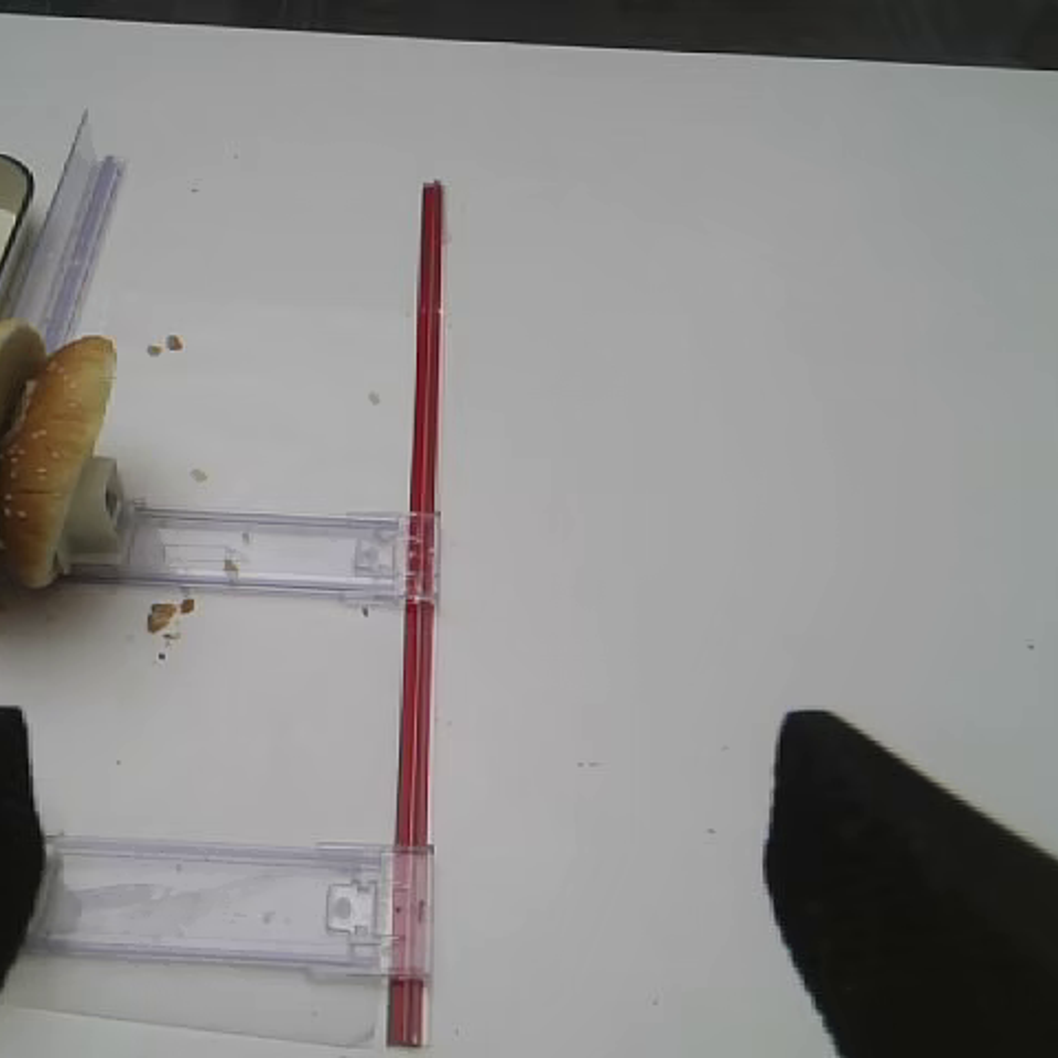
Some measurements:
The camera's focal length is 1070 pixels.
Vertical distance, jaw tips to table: 8.9 inches
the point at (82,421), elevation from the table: 3.2 inches
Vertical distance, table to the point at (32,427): 3.2 inches
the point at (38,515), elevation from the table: 2.6 inches
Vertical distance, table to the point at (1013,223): 0.0 inches
